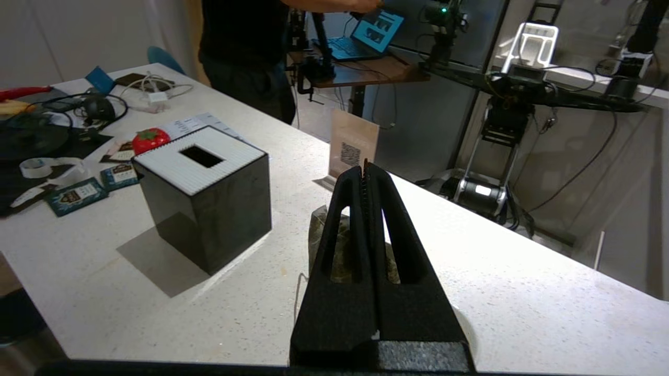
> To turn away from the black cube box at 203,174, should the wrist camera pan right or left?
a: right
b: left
a: right
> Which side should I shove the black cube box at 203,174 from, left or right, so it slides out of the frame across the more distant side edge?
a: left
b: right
a: left
